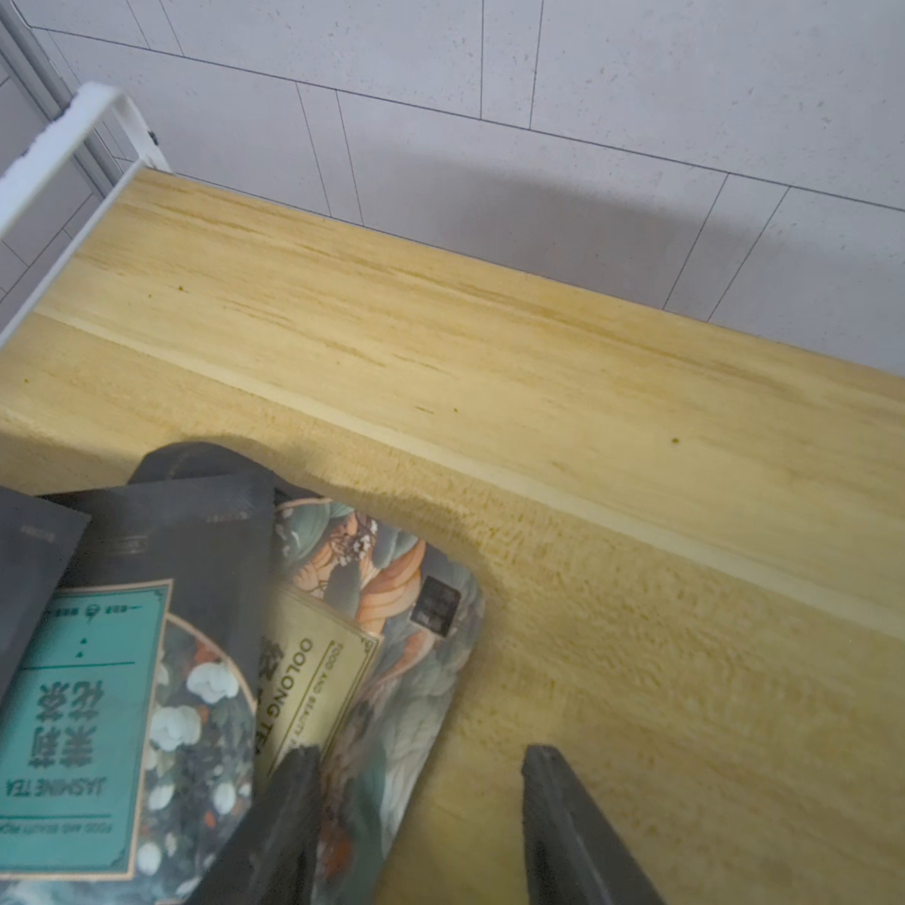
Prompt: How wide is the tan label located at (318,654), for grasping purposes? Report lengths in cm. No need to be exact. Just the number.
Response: 2

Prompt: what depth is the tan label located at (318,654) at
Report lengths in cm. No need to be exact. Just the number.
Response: 10

